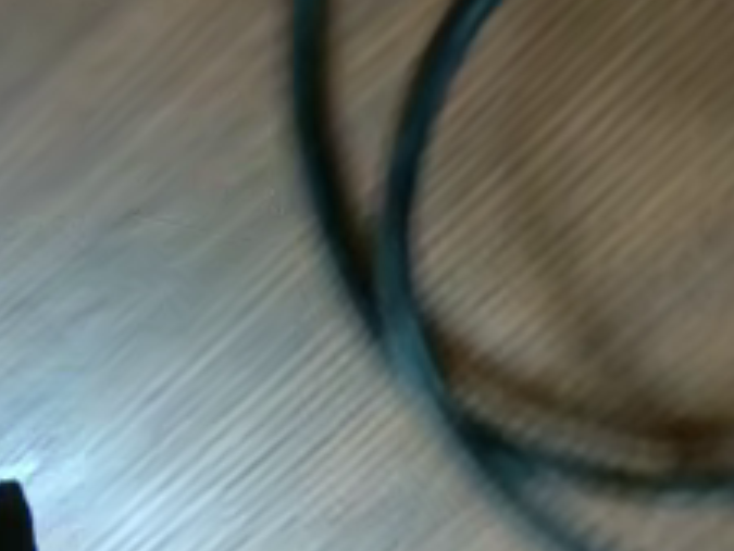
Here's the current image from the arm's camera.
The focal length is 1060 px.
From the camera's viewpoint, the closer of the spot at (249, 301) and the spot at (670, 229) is the spot at (670, 229).
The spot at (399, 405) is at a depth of 18.1 cm.
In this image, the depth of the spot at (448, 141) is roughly 16.9 cm.
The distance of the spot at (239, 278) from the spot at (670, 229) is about 7.3 cm.
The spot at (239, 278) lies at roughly 18.5 cm from the camera.
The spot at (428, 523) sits 18.4 cm from the camera.
